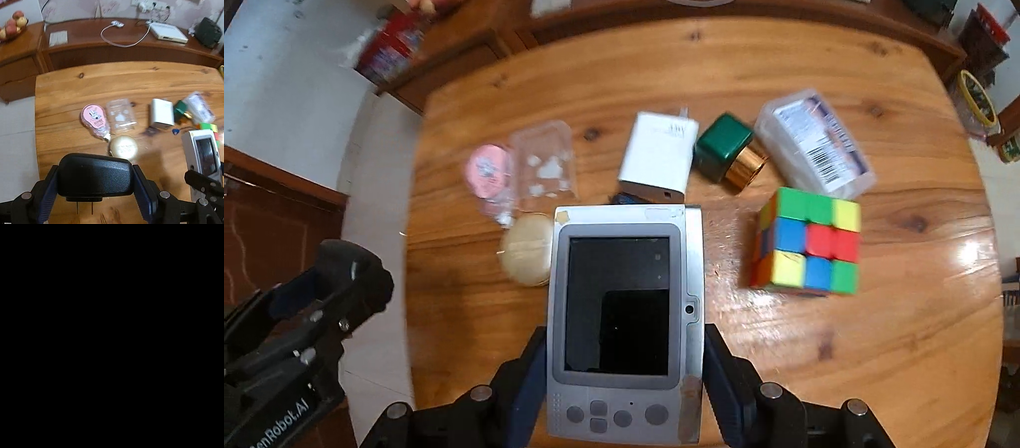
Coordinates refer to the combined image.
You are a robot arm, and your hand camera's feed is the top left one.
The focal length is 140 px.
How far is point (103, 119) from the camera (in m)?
0.255
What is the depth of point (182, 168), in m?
0.241
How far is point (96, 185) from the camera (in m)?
0.089
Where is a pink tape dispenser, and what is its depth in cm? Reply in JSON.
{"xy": [94, 118], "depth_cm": 25.4}
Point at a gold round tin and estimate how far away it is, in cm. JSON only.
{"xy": [124, 149], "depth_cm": 23.7}
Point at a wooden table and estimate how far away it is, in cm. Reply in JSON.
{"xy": [117, 87], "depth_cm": 29.8}
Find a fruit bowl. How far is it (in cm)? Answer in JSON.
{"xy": [10, 26], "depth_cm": 54.6}
